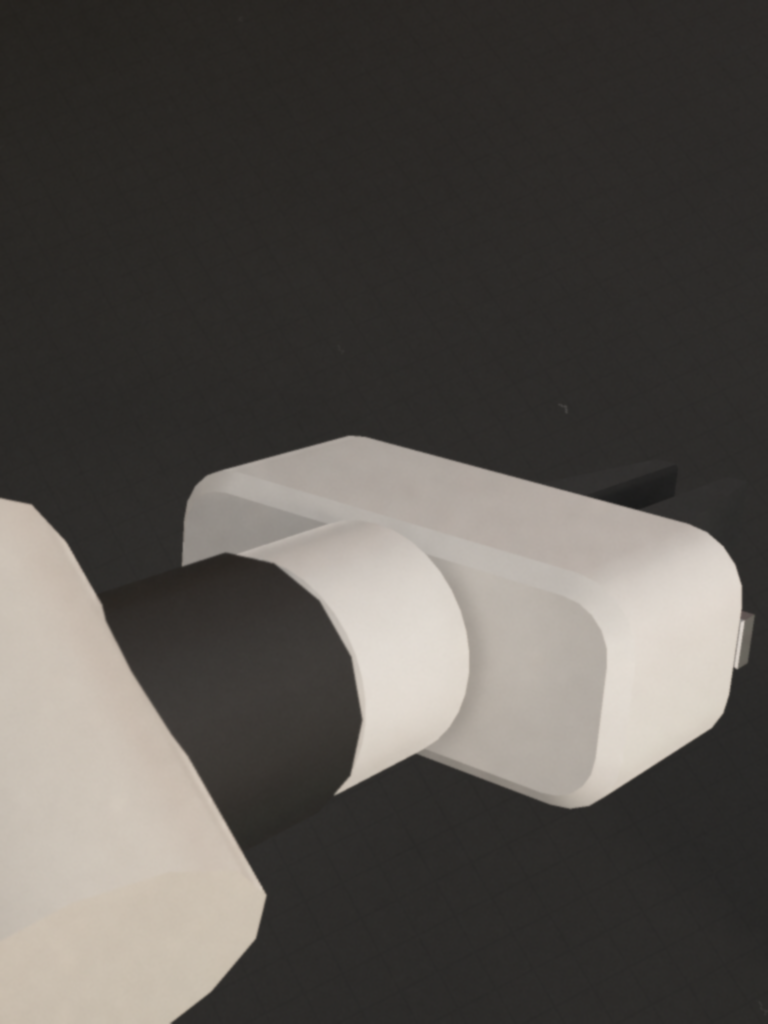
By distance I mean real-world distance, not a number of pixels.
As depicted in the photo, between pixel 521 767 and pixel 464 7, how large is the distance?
47.5 centimetres

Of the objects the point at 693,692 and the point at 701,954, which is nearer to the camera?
the point at 693,692

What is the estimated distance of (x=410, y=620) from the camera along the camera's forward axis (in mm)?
348

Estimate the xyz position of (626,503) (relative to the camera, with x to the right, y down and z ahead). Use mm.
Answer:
(63, -2, 475)

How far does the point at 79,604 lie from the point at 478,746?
10.7 centimetres

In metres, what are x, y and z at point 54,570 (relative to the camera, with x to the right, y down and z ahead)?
(-0.053, 0.009, 0.295)

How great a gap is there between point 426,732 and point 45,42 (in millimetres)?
484

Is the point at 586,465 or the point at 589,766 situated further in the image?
the point at 586,465

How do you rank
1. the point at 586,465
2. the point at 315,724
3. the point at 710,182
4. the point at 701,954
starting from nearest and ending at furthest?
the point at 315,724 → the point at 701,954 → the point at 586,465 → the point at 710,182

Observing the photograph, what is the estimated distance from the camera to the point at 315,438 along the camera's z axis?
64.5 centimetres

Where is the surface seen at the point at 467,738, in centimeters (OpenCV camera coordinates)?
(1.7, 4.6, 37.0)

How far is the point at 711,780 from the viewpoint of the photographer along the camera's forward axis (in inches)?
22.53

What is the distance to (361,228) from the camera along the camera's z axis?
697 millimetres

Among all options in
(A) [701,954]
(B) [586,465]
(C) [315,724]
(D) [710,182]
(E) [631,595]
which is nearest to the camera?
(C) [315,724]

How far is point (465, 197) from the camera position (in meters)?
0.70

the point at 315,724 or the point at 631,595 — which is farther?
the point at 631,595

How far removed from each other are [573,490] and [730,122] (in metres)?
0.32

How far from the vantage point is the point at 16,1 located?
0.77 metres

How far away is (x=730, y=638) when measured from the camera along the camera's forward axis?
0.38 metres

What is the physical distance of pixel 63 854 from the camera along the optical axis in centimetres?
25.3

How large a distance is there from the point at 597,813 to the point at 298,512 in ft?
0.73

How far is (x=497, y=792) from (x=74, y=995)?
31.0 cm

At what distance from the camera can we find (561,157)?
71.4 cm
